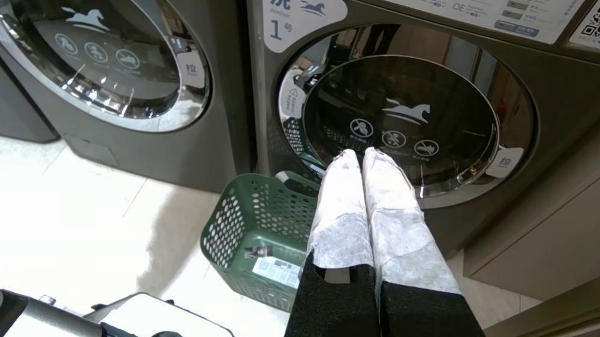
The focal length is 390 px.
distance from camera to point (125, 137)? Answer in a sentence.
The camera is 117.2cm from point (125, 137).
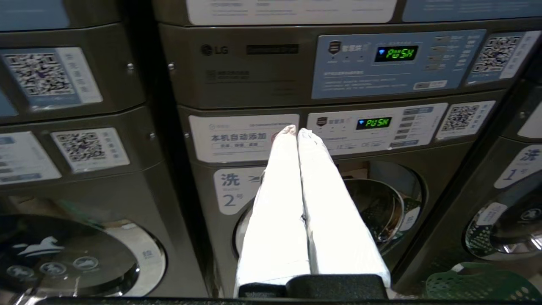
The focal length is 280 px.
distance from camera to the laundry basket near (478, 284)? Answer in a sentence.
The camera is 100.2cm from the laundry basket near (478, 284).
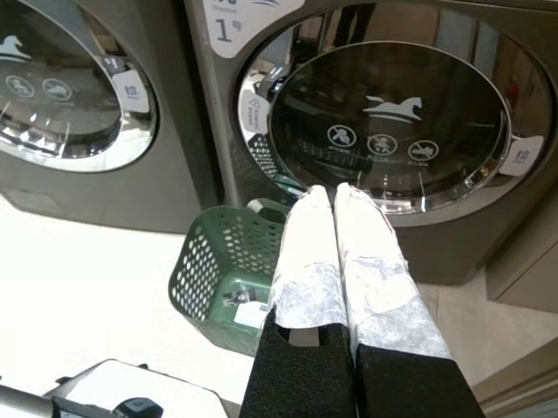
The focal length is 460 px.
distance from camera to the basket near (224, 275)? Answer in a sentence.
The camera is 121.5cm from the basket near (224, 275).
